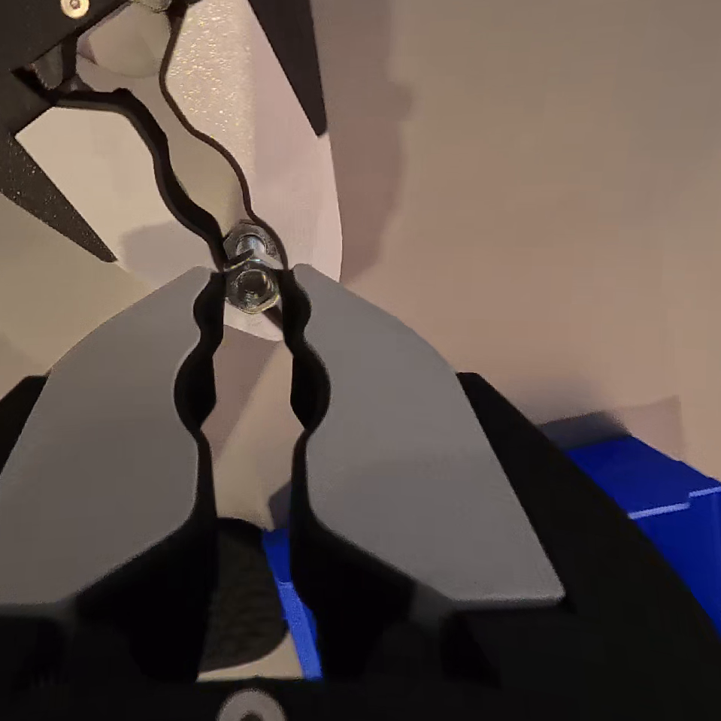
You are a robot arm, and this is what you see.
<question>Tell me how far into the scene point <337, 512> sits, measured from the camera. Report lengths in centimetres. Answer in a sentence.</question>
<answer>The camera is separated from point <337, 512> by 7.6 centimetres.</answer>
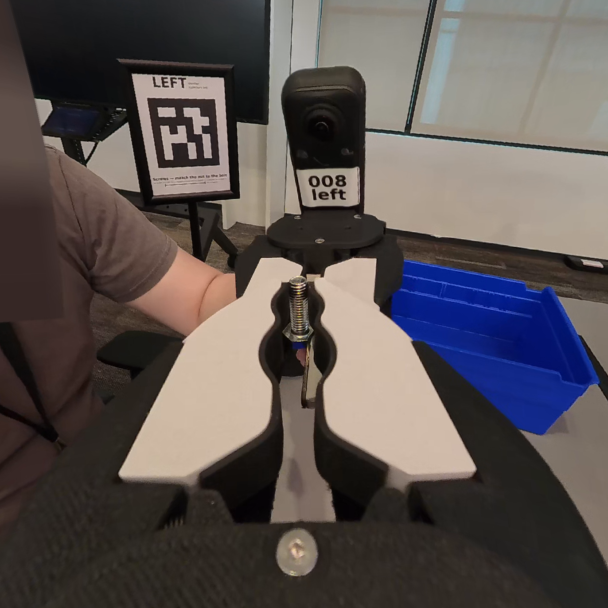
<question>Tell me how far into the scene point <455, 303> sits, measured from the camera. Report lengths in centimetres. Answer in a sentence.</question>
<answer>The camera is separated from point <455, 303> by 57.8 centimetres.</answer>
